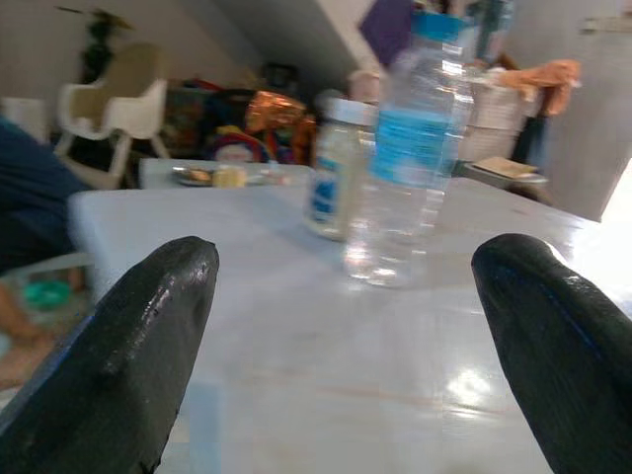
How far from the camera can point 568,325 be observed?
6.7 cm

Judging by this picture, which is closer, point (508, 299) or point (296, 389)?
point (508, 299)

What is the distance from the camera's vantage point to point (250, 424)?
192 mm

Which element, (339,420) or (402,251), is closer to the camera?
(339,420)

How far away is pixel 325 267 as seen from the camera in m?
0.359

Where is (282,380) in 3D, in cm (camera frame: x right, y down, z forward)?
(-1.8, 8.2, 22.3)

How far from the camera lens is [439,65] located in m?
0.282

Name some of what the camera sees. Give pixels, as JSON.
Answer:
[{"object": "water bottle", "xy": [409, 149]}]

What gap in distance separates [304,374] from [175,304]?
0.565 feet

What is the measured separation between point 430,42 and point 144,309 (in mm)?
286

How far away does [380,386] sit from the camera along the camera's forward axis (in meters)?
0.232

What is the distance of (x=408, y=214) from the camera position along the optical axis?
0.311 metres

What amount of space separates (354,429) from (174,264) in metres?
0.158

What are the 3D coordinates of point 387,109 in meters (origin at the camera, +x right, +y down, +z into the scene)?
(0.053, -0.091, 0.297)

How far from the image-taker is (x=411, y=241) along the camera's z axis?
32.5 cm

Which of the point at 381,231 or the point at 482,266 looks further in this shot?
the point at 381,231

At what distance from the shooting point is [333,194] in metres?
0.391

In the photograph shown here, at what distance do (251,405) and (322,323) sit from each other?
0.292ft
